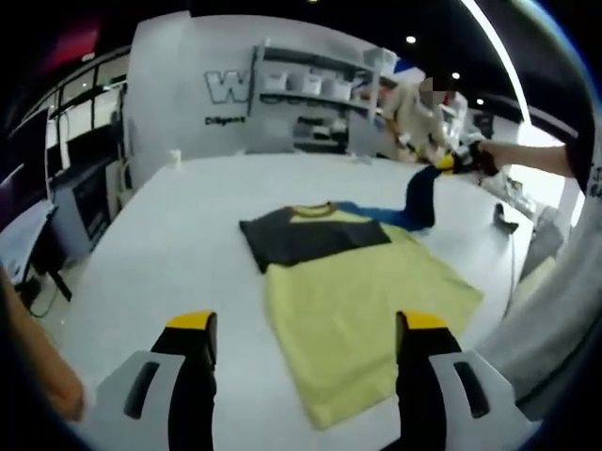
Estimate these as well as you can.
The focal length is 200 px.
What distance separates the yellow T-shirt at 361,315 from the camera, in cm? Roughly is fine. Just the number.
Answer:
26
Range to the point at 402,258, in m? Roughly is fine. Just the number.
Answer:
0.37
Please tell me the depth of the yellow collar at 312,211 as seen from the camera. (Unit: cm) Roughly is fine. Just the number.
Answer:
50
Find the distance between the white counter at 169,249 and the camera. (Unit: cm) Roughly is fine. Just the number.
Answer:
33
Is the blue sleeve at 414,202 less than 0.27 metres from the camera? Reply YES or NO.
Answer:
NO.
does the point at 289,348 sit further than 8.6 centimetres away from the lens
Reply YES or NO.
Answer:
YES.
